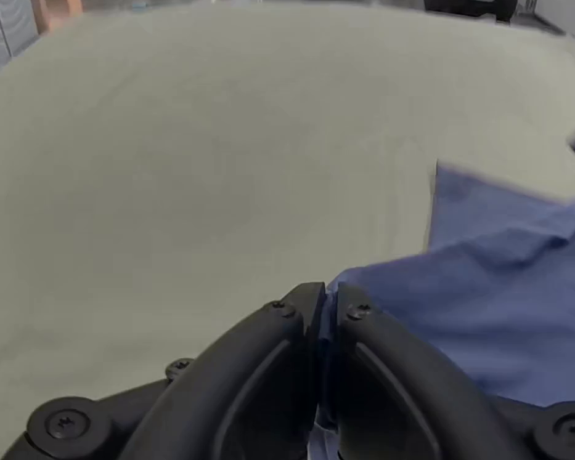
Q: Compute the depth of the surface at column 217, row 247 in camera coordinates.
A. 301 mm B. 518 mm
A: A
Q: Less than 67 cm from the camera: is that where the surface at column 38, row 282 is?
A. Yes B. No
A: A
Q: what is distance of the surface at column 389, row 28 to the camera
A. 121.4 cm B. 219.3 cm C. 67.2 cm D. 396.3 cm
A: C
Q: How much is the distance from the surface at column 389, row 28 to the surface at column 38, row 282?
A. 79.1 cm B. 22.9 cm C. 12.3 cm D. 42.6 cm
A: A
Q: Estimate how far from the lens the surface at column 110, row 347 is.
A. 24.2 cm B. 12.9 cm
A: A
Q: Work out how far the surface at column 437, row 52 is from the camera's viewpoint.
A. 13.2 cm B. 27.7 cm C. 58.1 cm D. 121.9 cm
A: C
